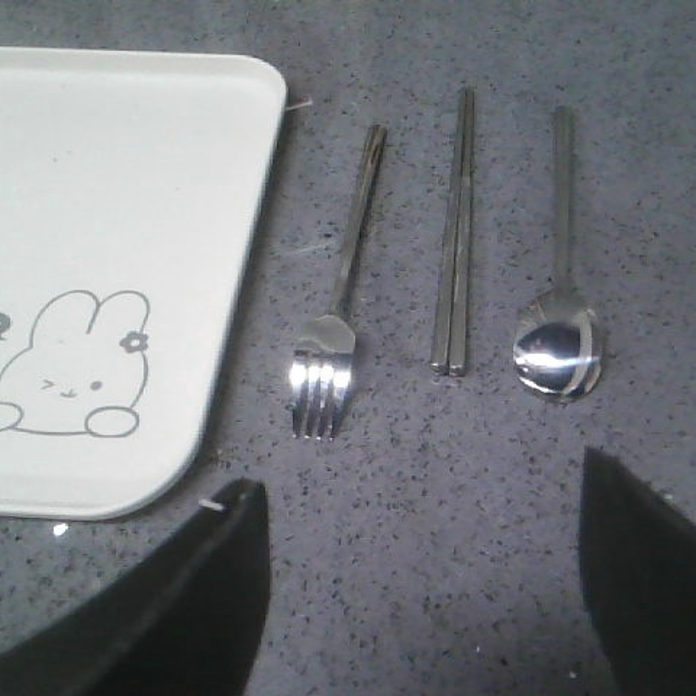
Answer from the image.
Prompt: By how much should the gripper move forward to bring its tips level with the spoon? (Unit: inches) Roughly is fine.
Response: I'd say 8 in.

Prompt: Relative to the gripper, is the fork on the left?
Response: Yes.

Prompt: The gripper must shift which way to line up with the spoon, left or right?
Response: Hmm, right.

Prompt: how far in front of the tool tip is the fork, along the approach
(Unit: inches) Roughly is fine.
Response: Something like 8 in.

